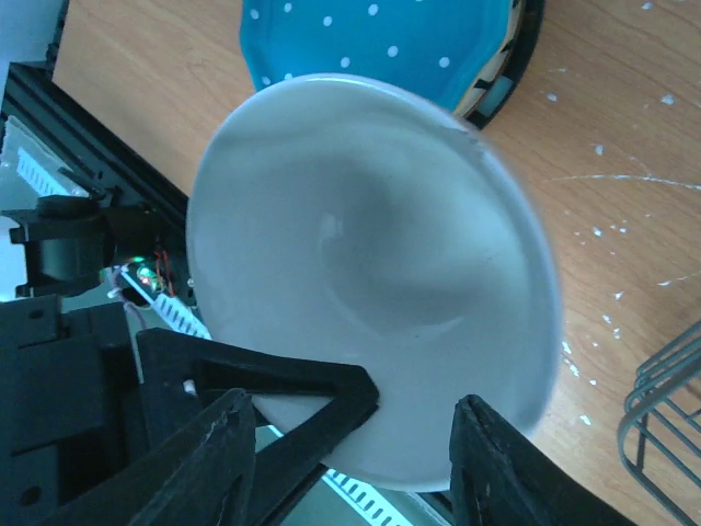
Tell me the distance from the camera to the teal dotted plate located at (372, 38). 29.2 centimeters
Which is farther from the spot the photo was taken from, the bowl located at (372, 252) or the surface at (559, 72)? the surface at (559, 72)
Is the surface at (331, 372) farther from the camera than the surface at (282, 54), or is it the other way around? the surface at (282, 54)
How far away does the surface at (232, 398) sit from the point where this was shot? 8.4 centimeters
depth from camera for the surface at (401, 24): 28.2 centimeters
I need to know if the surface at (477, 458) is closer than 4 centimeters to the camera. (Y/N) N
